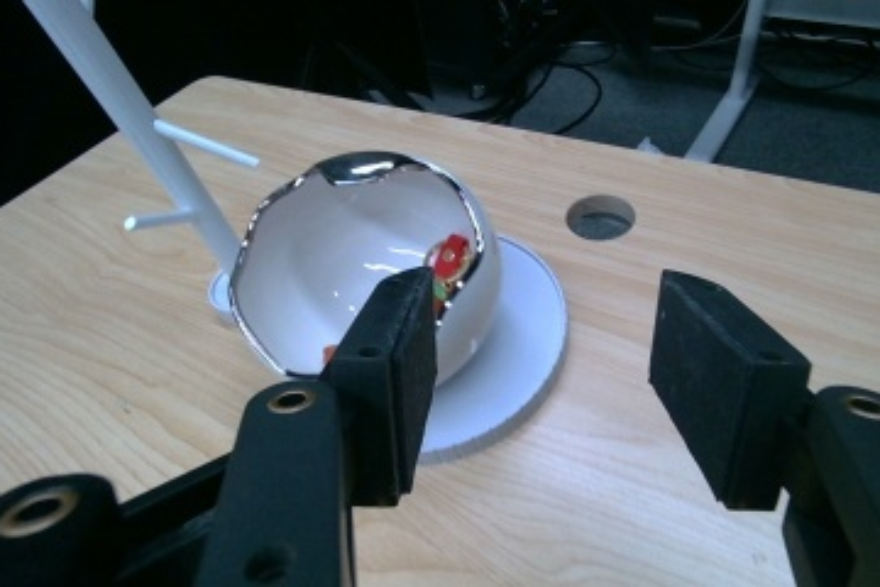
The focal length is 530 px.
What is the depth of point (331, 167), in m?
0.266
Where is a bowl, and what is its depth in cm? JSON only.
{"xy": [375, 214], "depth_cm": 32.0}
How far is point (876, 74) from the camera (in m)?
1.556
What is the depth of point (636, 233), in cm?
37.1
